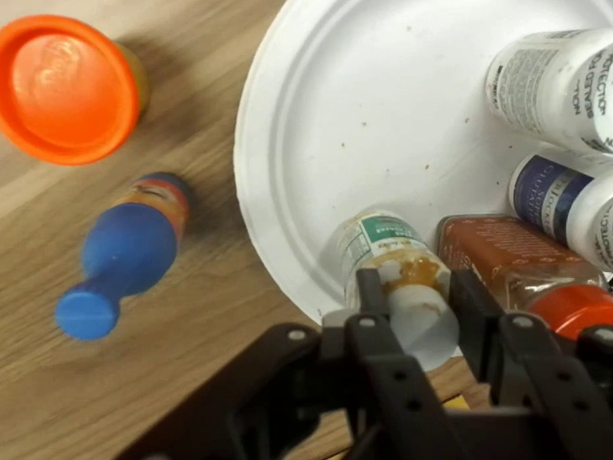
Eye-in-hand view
The nearer to the camera, of pixel (x=581, y=400) and pixel (x=607, y=114), is pixel (x=581, y=400).
The camera is separated from pixel (x=322, y=182) by 9.6 inches.
The camera sees pixel (x=212, y=326) at a depth of 10.7 inches.
